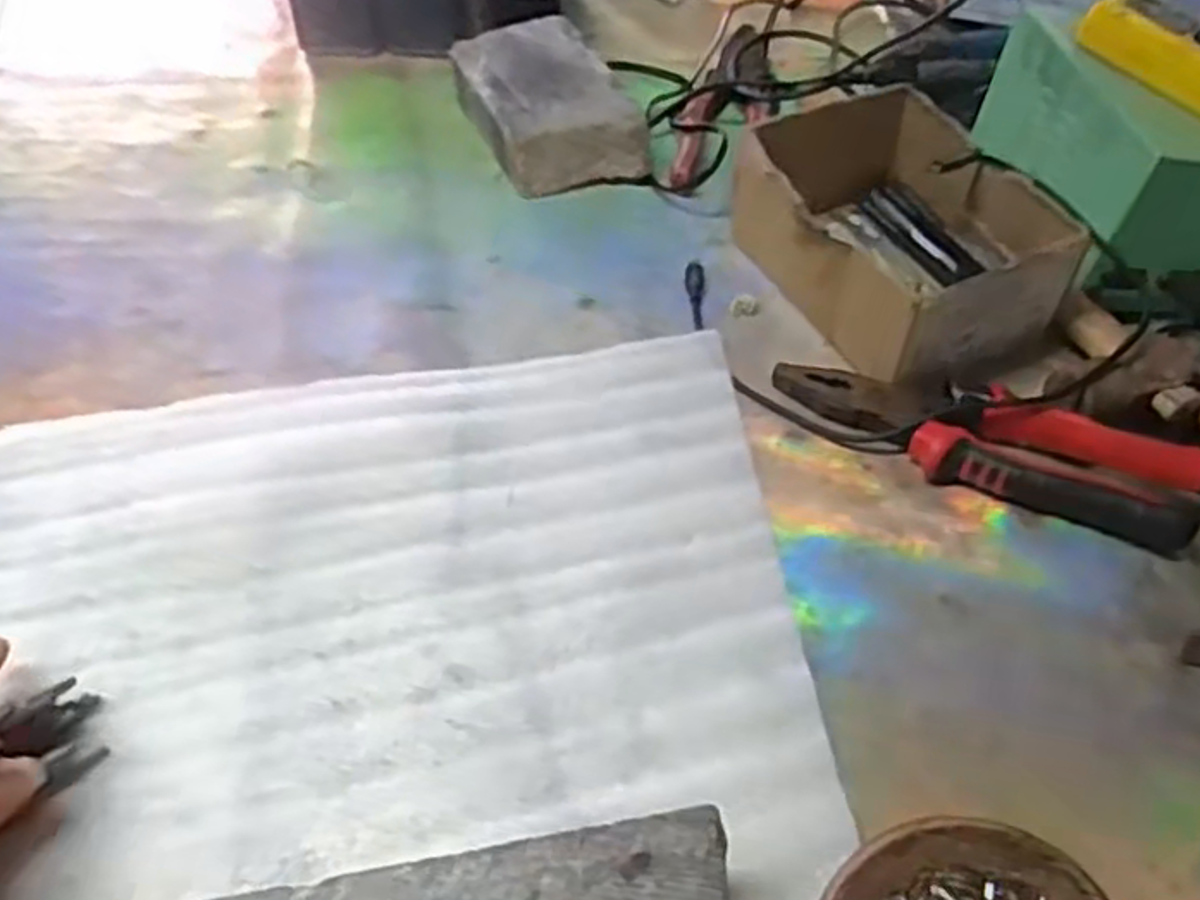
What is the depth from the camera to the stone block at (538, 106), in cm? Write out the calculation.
Opposite edges: (530, 20), (573, 190)
Actual size across the view: about 10.8 cm
Size in the image = sqrt((573 - 530)^2 + (190 - 20)^2) = 175 px
Focal length: about 1080 px
Depth = focal length * actual size / size in the image = 1080 * 10.8 / 175 = 66.7 cm
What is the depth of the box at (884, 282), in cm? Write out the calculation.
Opposite edges: (751, 128), (1036, 348)
Actual size across the view: about 19.6 cm
Size in the image = sqrt((1036 - 751)^2 + (348 - 128)^2) = 360 px
Depth = focal length * actual size / size in the image = 1080 * 19.6 / 360 = 58.8 cm
